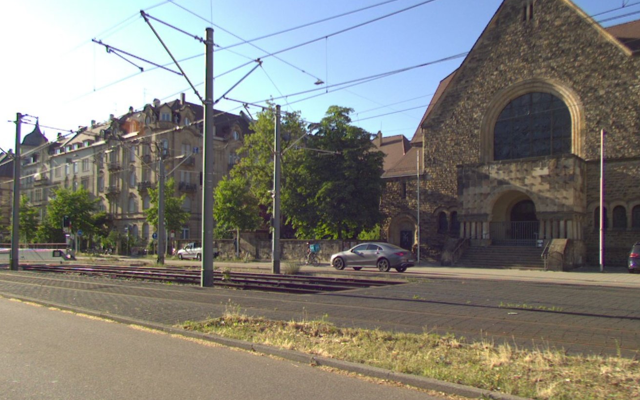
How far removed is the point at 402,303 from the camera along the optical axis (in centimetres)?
1037

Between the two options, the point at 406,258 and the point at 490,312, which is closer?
the point at 490,312

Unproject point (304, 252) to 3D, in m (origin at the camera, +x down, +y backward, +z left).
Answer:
(4.10, -39.15, 1.25)

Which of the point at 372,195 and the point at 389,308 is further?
the point at 372,195

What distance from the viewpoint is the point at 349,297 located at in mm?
11330

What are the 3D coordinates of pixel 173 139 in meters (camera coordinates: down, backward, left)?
(-7.73, -65.13, 19.45)

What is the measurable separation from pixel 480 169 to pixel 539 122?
6133mm

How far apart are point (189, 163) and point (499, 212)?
4431 centimetres

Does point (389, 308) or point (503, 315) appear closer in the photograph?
point (503, 315)

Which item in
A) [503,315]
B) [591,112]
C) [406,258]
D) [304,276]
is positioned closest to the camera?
[503,315]

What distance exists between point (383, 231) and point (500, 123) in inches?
488

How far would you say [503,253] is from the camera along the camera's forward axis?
31488mm

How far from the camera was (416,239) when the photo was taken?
4027 cm

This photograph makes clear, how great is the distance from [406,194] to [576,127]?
15065 millimetres

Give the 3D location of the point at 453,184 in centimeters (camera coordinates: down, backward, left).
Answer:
(-117, -3862, -1043)

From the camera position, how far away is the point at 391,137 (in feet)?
230

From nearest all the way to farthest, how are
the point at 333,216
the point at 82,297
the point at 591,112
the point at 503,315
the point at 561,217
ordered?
the point at 503,315, the point at 82,297, the point at 561,217, the point at 591,112, the point at 333,216

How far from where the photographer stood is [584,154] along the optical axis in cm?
3302

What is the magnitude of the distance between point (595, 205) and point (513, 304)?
25977 mm

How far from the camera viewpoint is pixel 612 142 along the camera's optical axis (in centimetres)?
3203

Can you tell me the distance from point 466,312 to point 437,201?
31.0 metres

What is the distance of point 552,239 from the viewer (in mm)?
29646

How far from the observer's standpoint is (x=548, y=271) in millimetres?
28054
